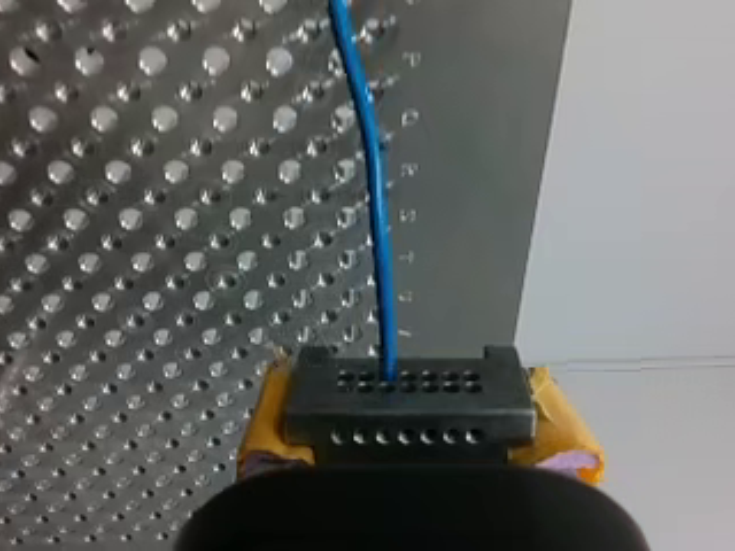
Operator: Tell me the distance from the viewpoint to the spot at pixel (x=90, y=322).
Options: 0.062 meters | 0.295 meters | 0.028 meters | 0.135 meters
Robot: 0.295 meters
Operator: Tell me the distance from the viewpoint to the spot at pixel (x=405, y=97).
Options: 0.155 meters | 0.233 meters
Robot: 0.233 meters
Operator: Tell me the distance from the viewpoint to the spot at pixel (x=302, y=311).
Options: 0.290 meters | 0.585 meters
Robot: 0.290 meters
Operator: Tell me the distance from the viewpoint to the spot at pixel (x=302, y=329).
Options: 0.070 meters | 0.297 meters | 0.034 meters | 0.144 meters
Robot: 0.297 meters
Operator: Tell me the distance from the viewpoint to the spot at pixel (x=237, y=400).
Options: 0.322 meters | 0.156 meters | 1.378 meters | 0.667 meters
Robot: 0.322 meters
Operator: Tell me the distance from the viewpoint to the spot at pixel (x=476, y=311).
Options: 0.291 meters | 0.434 meters
Robot: 0.291 meters
Operator: Can you measure the spot at pixel (x=476, y=311) to the spot at pixel (x=465, y=228)?
Options: 0.078 meters | 0.043 meters | 0.140 meters | 0.024 meters
Robot: 0.043 meters
